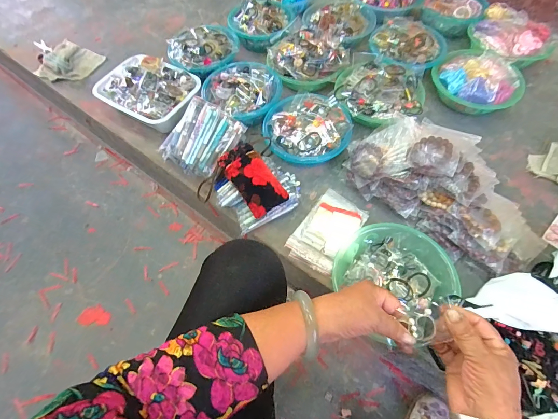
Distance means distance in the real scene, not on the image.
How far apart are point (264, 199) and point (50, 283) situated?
0.708 metres

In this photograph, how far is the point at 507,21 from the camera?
96.2cm

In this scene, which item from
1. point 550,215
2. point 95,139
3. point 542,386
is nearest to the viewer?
point 542,386

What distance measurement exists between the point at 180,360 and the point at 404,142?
63.6 cm

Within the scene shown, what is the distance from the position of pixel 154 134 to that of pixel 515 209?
942mm

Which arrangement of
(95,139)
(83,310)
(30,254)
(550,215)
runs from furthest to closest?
(95,139), (30,254), (83,310), (550,215)

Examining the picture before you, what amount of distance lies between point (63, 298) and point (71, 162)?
505 millimetres

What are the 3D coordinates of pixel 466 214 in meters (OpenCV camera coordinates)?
(0.394, 0.011, 0.647)

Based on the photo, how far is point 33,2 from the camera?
1.291m

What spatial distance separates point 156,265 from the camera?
0.915 m

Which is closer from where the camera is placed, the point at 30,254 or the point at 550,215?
the point at 550,215

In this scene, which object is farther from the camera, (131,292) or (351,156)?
(131,292)

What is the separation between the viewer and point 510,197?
759mm

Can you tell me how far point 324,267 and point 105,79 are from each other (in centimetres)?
84.0

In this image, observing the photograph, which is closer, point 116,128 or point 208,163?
point 208,163

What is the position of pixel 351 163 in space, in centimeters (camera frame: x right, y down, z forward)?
(18.0, -11.3, 75.8)

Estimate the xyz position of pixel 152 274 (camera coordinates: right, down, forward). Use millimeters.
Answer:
(-370, 190, 898)

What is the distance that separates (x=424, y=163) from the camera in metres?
0.664

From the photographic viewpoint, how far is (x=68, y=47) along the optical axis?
41.55 inches

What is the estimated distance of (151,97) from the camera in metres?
0.872

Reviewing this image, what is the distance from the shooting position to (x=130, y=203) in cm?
102.5

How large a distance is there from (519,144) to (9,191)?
159.6 centimetres

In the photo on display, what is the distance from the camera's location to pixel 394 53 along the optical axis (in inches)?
35.64
